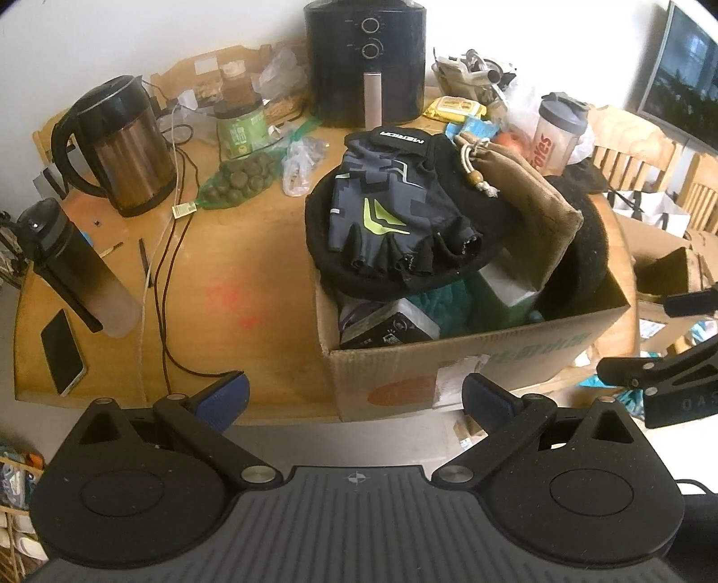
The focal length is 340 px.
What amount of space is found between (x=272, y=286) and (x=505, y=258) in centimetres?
29.5

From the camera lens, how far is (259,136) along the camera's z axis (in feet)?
1.903

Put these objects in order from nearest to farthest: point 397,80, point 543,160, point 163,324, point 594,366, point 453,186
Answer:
point 453,186 < point 594,366 < point 163,324 < point 543,160 < point 397,80

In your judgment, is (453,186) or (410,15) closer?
(453,186)

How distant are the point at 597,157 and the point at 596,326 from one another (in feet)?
2.347

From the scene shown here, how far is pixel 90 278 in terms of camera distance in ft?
1.022

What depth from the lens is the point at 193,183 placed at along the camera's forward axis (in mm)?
575

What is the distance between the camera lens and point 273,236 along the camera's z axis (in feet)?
1.596

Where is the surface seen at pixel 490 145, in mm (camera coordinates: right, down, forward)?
(106, -120, 227)

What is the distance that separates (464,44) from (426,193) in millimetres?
921

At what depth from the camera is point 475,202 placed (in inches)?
8.96

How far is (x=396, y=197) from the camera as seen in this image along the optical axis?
21.9cm

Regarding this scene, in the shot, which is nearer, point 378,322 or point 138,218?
point 378,322

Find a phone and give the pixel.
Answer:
(63, 354)

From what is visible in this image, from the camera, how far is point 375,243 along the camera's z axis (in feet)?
0.697

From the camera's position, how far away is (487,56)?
2.205 ft

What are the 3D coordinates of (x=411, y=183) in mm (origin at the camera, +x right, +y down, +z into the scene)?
(40, -82, 227)

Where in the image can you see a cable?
(166, 287)

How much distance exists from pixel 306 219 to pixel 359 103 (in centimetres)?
49.5
